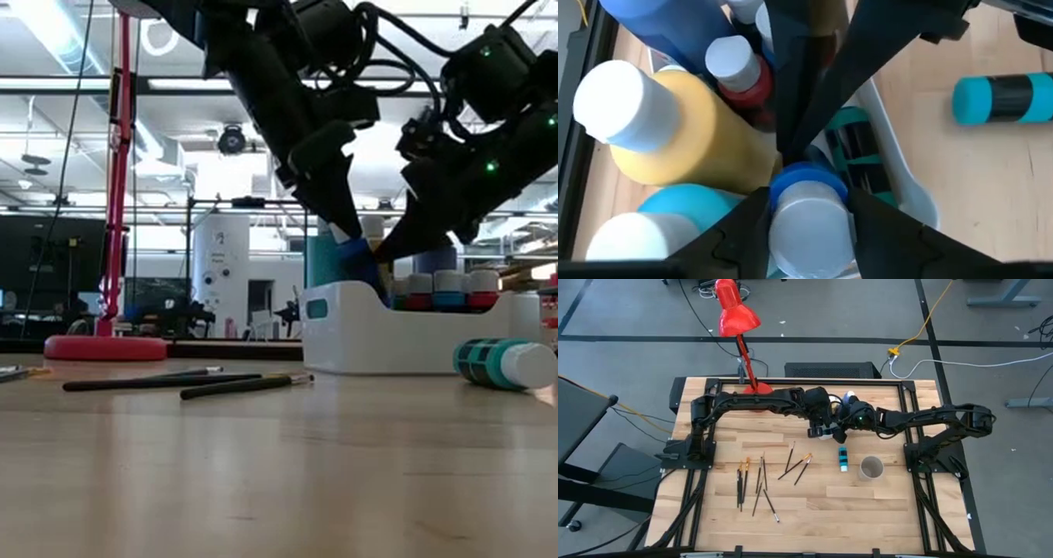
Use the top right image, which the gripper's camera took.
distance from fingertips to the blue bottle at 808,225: 2 cm.
